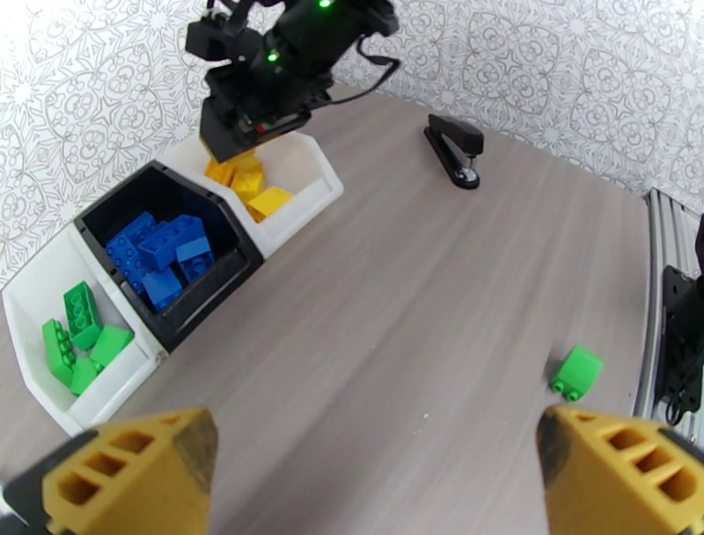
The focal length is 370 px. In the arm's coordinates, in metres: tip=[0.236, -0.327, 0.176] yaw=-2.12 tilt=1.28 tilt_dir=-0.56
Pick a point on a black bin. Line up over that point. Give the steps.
Black bin: pixel (207, 304)
Going straight down, the gripper lands at: (366, 502)
Gap right in the picture ≈ -0.131 m
Gap up in the picture ≈ 0.141 m
Picture right, in the arm's axes = (cos(yaw), sin(yaw)) = (cos(-2.12), sin(-2.12)) = (-0.522, -0.853)
Picture up, in the arm's axes = (-sin(yaw), cos(yaw)) = (0.853, -0.522)
Move = gap right × picture right + gap up × picture up = -0.131 × (-0.522, -0.853) + 0.141 × (0.853, -0.522) = (0.189, 0.038) m
New position = tip + move = (0.236, -0.327) + (0.189, 0.038) = (0.425, -0.289) m
Distance to move = √(0.189² + 0.038²) = 0.193 m
Lined up to begin with (within 0.02 m)? 0.193 ≥ 0.02, so no
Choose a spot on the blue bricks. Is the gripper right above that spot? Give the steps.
Blue bricks: pixel (158, 252)
Going straight down, the gripper lands at: (366, 502)
Gap right in the picture ≈ -0.182 m
Gap up in the picture ≈ 0.173 m
Picture right, in the arm's axes = (cos(yaw), sin(yaw)) = (cos(-2.12), sin(-2.12)) = (-0.522, -0.853)
Picture up, in the arm's axes = (-sin(yaw), cos(yaw)) = (0.853, -0.522)
Move = gap right × picture right + gap up × picture up = -0.182 × (-0.522, -0.853) + 0.173 × (0.853, -0.522) = (0.243, 0.065) m
New position = tip + move = (0.236, -0.327) + (0.243, 0.065) = (0.479, -0.262) m
Distance to move = √(0.243² + 0.065²) = 0.252 m
Lined up (within 0.02 m)? 0.252 ≥ 0.02, so no
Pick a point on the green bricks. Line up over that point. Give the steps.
Green bricks: pixel (79, 340)
Going straight down, the gripper lands at: (366, 502)
Gap right in the picture ≈ -0.250 m
Gap up in the picture ≈ 0.085 m
Picture right, in the arm's axes = (cos(yaw), sin(yaw)) = (cos(-2.12), sin(-2.12)) = (-0.522, -0.853)
Picture up, in the arm's axes = (-sin(yaw), cos(yaw)) = (0.853, -0.522)
Move = gap right × picture right + gap up × picture up = -0.250 × (-0.522, -0.853) + 0.085 × (0.853, -0.522) = (0.203, 0.169) m
New position = tip + move = (0.236, -0.327) + (0.203, 0.169) = (0.439, -0.158) m
Distance to move = √(0.203² + 0.169²) = 0.264 m
Lined up to begin with (within 0.02 m)? 0.264 ≥ 0.02, so no
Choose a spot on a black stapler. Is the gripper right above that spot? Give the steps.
Black stapler: pixel (462, 135)
Going straight down, the gripper lands at: (366, 502)
Gap right in the picture ≈ 0.112 m
Gap up in the picture ≈ 0.364 m
Picture right, in the arm's axes = (cos(yaw), sin(yaw)) = (cos(-2.12), sin(-2.12)) = (-0.522, -0.853)
Picture up, in the arm's axes = (-sin(yaw), cos(yaw)) = (0.853, -0.522)
Move = gap right × picture right + gap up × picture up = 0.112 × (-0.522, -0.853) + 0.364 × (0.853, -0.522) = (0.252, -0.286) m
New position = tip + move = (0.236, -0.327) + (0.252, -0.286) = (0.488, -0.613) m
Distance to move = √(0.252² + (-0.286)²) = 0.381 m
Lined up (within 0.02 m)? 0.381 ≥ 0.02, so no
